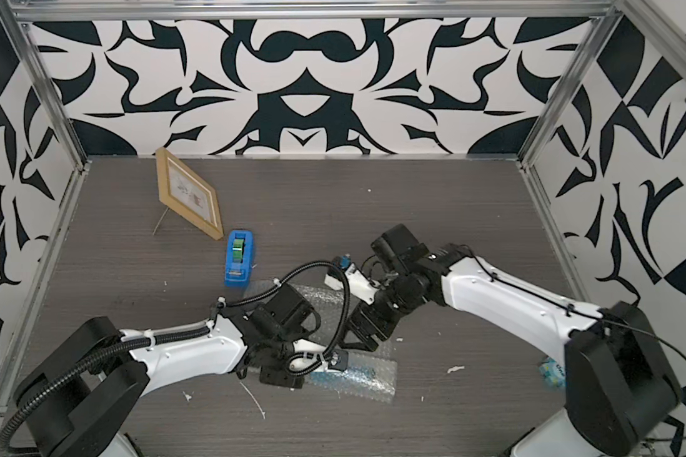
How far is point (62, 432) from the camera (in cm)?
43.8
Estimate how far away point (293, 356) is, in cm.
75.1
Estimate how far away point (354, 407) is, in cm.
84.2
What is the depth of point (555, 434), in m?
0.563
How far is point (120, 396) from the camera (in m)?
0.440
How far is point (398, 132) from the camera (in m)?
1.217
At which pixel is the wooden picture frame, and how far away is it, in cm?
(183, 190), 102.2 cm
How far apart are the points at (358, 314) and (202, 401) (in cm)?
33.4
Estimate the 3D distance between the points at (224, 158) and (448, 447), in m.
0.824
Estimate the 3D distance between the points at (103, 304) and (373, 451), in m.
0.590
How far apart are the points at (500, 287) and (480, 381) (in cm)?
39.5
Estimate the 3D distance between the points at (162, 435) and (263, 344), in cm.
32.6
